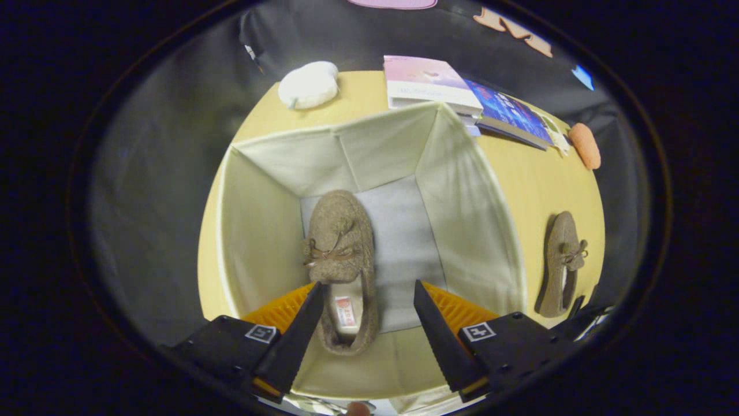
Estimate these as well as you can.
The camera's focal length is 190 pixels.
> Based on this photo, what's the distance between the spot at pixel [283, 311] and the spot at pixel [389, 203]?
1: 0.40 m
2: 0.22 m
2
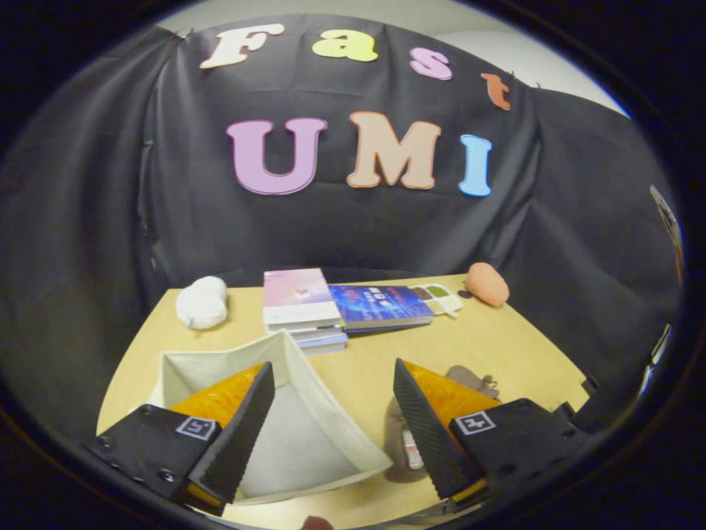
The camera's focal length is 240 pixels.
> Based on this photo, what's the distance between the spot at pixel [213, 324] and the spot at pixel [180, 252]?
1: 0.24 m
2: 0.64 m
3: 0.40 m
3
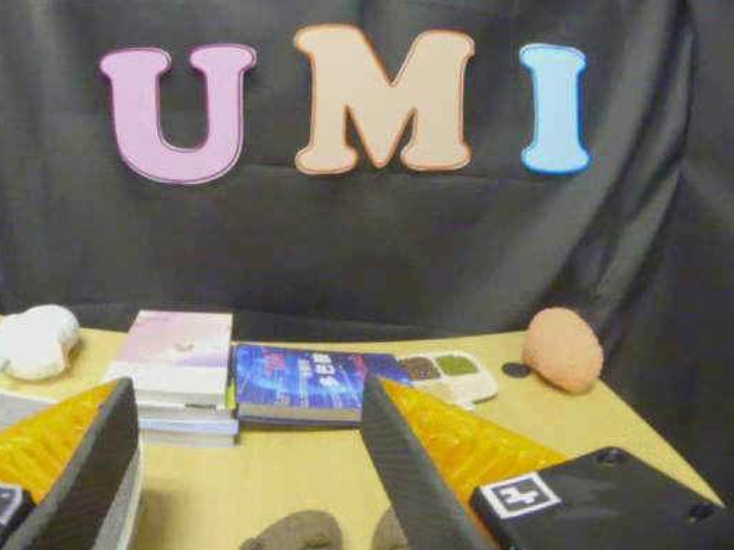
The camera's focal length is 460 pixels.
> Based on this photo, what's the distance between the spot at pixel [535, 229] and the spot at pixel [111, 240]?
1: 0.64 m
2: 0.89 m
2
